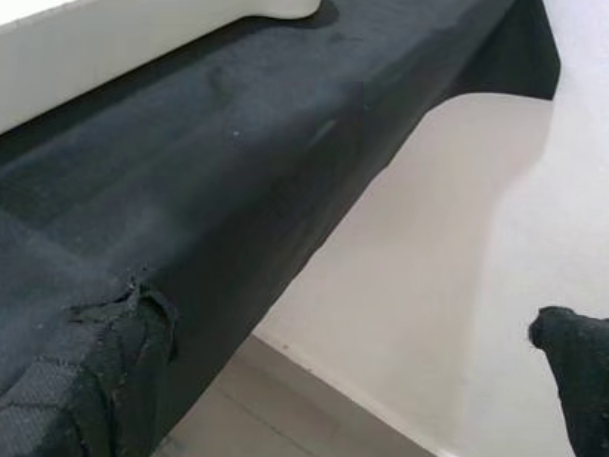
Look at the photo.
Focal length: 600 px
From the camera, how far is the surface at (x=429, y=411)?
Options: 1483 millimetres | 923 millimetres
923 millimetres
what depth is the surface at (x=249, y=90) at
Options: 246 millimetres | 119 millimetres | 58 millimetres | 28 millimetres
246 millimetres
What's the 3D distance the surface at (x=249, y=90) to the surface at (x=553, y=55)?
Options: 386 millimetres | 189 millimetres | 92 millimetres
386 millimetres
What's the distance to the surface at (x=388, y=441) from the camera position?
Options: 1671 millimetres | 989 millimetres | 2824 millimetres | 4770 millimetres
989 millimetres
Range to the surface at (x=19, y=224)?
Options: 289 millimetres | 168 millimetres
168 millimetres
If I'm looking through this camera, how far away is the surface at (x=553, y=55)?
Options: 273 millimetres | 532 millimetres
532 millimetres
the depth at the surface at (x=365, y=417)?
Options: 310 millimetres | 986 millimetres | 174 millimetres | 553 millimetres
986 millimetres
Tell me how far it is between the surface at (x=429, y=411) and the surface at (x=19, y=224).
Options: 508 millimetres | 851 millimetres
851 millimetres
